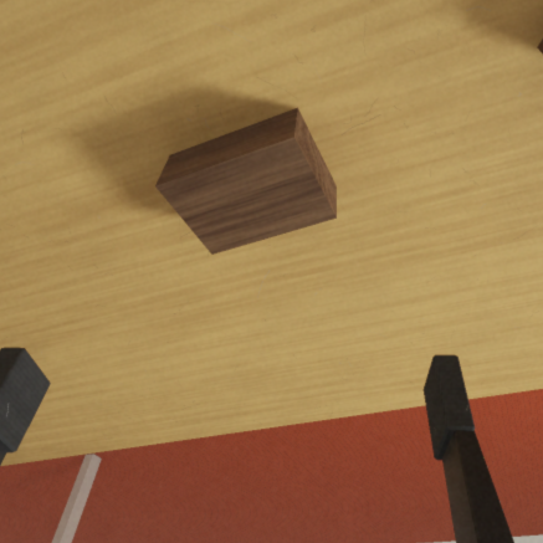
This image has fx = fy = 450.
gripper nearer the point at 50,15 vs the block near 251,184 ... The block near 251,184.
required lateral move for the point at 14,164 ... Left.
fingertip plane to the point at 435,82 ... 14.0 cm.
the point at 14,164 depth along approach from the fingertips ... 14.1 cm.
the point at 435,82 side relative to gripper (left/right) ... Right.
